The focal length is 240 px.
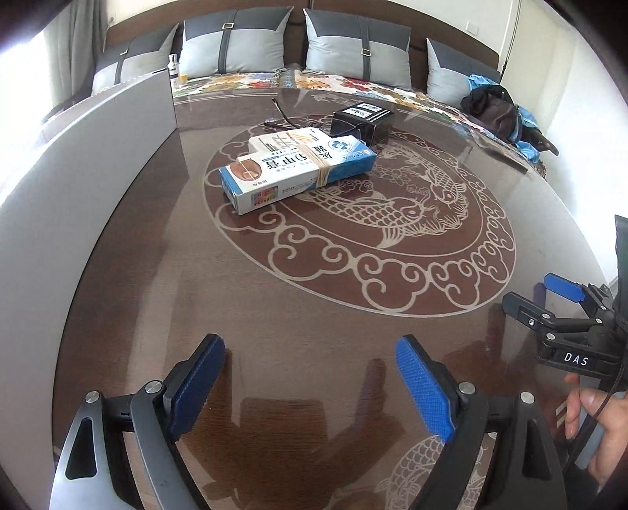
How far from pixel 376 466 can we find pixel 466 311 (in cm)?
12.2

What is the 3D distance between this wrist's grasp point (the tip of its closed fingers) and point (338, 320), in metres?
0.02

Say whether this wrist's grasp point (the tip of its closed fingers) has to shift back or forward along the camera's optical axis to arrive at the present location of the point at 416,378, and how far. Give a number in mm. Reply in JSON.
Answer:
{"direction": "back", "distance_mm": 43}

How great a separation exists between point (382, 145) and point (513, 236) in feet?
0.67

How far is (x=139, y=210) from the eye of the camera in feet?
0.57

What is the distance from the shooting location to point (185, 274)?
0.14 metres

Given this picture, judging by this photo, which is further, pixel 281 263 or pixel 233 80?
pixel 233 80

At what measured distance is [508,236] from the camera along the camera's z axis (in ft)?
0.69

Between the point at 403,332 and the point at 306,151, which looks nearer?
the point at 403,332

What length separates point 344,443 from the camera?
0.10 m

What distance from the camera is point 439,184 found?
241mm

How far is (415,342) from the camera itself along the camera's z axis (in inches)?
4.01

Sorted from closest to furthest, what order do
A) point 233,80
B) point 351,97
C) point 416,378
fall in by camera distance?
point 416,378 → point 351,97 → point 233,80

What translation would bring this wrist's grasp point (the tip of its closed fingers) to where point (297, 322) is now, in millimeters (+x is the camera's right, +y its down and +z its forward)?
(-6, -7, 5)

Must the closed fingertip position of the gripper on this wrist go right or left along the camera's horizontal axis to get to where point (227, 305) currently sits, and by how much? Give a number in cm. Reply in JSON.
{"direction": "left", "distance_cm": 4.8}

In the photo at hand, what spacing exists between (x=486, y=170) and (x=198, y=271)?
1.478 ft

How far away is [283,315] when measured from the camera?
138 mm

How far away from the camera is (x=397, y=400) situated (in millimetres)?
114

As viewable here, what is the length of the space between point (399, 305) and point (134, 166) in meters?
0.28

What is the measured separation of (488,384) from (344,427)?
106 millimetres

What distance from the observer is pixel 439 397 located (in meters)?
0.07

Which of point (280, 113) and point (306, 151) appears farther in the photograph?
point (280, 113)

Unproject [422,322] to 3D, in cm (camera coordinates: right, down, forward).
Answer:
(7.4, 3.2, 14.3)

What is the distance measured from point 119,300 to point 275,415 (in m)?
0.13

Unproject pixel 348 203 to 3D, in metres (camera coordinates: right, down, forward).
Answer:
(0.034, -0.058, 0.198)

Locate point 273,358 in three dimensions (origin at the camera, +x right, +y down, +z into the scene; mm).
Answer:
(-18, 46, 123)

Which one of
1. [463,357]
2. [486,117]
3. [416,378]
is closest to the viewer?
[416,378]
